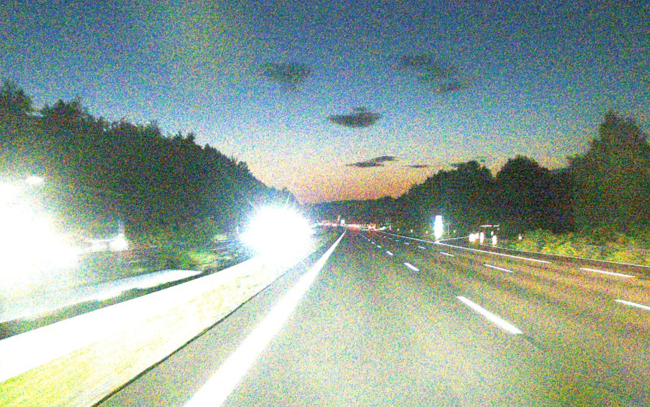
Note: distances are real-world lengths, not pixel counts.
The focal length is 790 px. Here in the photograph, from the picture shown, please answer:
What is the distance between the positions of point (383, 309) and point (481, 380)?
25.0ft

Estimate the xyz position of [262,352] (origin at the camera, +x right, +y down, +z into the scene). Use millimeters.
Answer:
(-787, 1796, 10047)

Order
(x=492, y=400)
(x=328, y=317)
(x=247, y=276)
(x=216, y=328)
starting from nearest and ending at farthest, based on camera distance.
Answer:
(x=492, y=400)
(x=216, y=328)
(x=328, y=317)
(x=247, y=276)

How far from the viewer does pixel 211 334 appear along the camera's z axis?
1169 cm

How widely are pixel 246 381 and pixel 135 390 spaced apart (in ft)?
3.77

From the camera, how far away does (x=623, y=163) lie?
5682 centimetres

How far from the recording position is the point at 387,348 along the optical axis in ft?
34.4

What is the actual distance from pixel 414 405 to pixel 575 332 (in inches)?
234

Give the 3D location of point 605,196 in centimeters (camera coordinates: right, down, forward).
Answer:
(2067, -47, 5754)

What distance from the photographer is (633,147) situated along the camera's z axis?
56.9 metres

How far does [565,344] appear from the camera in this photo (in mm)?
10981

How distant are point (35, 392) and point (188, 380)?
192cm

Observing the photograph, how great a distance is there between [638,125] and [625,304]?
4552 cm

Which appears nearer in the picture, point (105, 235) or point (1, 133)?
point (105, 235)

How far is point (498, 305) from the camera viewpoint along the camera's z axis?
16555mm

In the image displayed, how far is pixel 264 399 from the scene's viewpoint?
7.28m

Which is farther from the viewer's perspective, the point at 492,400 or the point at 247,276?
the point at 247,276

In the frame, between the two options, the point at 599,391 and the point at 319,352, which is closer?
the point at 599,391

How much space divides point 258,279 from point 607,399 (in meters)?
16.7

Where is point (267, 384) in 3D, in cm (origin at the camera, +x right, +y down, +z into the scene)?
(-58, 173, 795)

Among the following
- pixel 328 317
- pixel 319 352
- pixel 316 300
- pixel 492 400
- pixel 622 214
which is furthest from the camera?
pixel 622 214

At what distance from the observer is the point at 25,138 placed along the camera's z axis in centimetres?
7196

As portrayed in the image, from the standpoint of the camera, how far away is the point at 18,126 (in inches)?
2782
